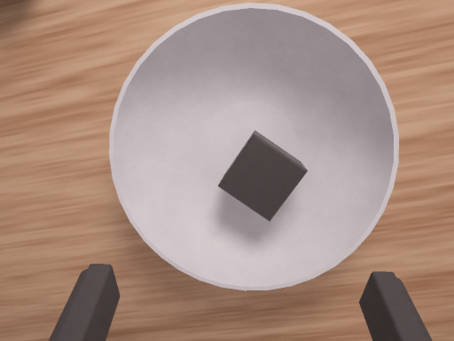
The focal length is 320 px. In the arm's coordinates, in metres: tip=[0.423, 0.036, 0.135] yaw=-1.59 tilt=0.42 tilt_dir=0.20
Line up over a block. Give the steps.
Block: at (262, 176)
Where the gripper would land: (250, 197)
Gap right in the image ≈ 0.008 m
Gap up in the image ≈ 0.026 m
Image right, in the arm's axes = (cos(yaw), sin(yaw)) = (cos(-1.59), sin(-1.59)) = (-0.019, -1.000)
Image up, in the arm's axes = (-sin(yaw), cos(yaw)) = (1.000, -0.019)
Move = gap right × image right + gap up × image up = 0.008 × (-0.019, -1.000) + 0.026 × (1.000, -0.019) = (0.026, -0.008) m
Target = tip + move = (0.423, 0.036) + (0.026, -0.008) = (0.449, 0.028) m
Length of the move = √(0.026² + (-0.008)²) = 0.027 m
Already lined up (within 0.02 m)? 0.027 ≥ 0.02, so no
